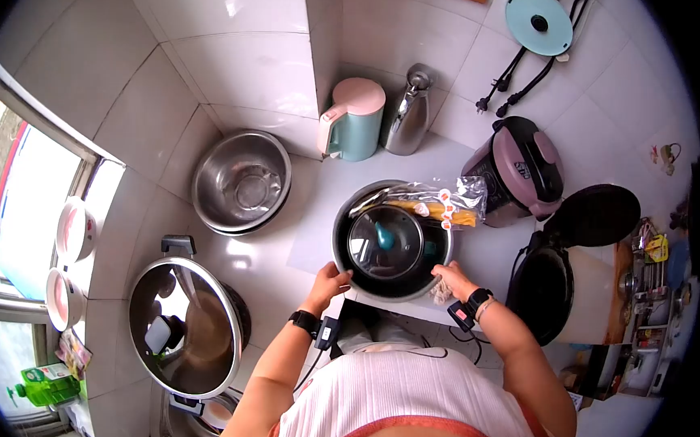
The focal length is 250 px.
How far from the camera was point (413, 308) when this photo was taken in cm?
68.6

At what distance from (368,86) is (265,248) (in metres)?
0.557

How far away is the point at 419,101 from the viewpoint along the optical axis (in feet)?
1.835

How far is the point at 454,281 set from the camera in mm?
517

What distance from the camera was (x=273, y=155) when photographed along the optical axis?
74.1cm

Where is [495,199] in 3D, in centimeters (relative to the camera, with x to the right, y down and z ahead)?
(36.3, -4.7, 54.2)

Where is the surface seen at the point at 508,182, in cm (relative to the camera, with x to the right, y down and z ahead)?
(36.6, -8.2, 48.3)

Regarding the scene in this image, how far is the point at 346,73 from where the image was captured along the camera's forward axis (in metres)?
0.571

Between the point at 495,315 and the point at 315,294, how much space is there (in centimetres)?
37.0

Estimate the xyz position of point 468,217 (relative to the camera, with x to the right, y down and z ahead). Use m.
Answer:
(0.274, -0.002, 0.529)

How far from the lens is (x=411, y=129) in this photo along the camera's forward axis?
25.64 inches

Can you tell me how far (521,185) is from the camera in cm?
46.4

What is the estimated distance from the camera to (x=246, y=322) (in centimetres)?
59.3

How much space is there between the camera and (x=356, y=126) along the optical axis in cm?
59.2

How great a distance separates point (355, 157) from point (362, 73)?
258 mm
